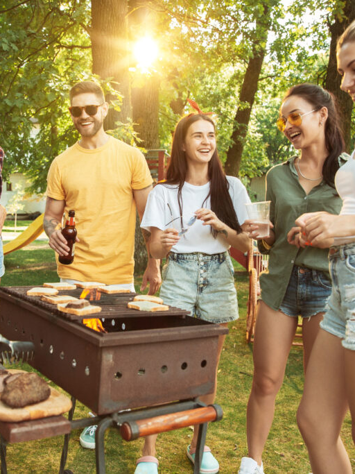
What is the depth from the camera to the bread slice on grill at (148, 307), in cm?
239.1
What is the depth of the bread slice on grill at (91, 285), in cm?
299.7
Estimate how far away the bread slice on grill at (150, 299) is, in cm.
264.6
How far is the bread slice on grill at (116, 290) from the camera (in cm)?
294.3
